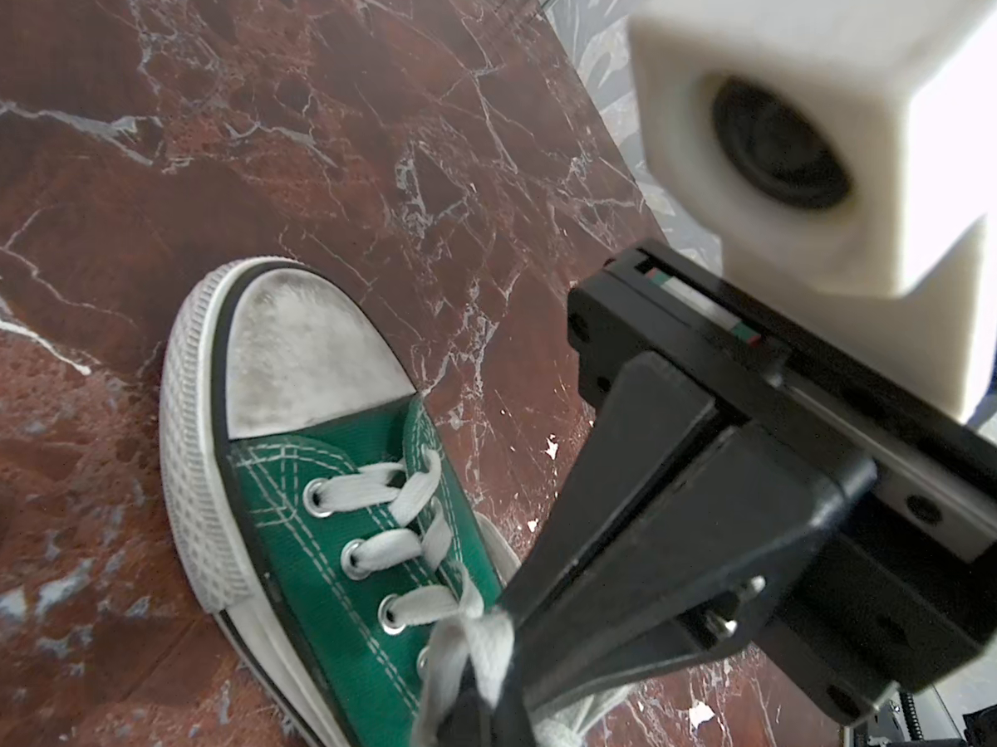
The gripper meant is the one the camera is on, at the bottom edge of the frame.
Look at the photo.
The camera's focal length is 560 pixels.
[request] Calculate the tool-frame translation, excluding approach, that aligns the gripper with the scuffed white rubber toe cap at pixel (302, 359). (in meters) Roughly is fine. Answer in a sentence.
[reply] The sideways and vertical offset from the gripper's axis to the scuffed white rubber toe cap at pixel (302, 359) is 0.05 m left and 0.03 m up.
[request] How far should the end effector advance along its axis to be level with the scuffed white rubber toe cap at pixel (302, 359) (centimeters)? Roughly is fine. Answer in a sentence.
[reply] To be level with the scuffed white rubber toe cap at pixel (302, 359), the gripper must still advance 9 cm.
